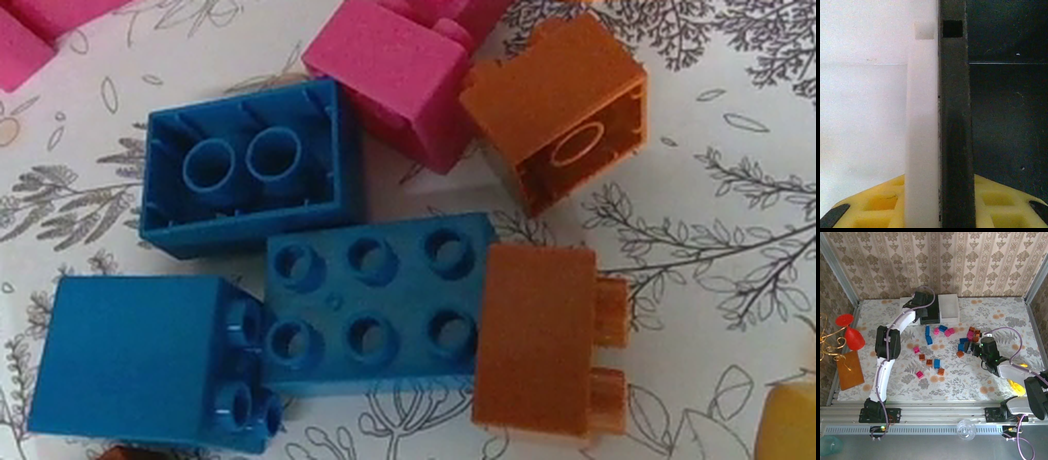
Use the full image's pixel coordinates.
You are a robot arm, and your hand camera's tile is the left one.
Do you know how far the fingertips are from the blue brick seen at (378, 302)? 0.066 m
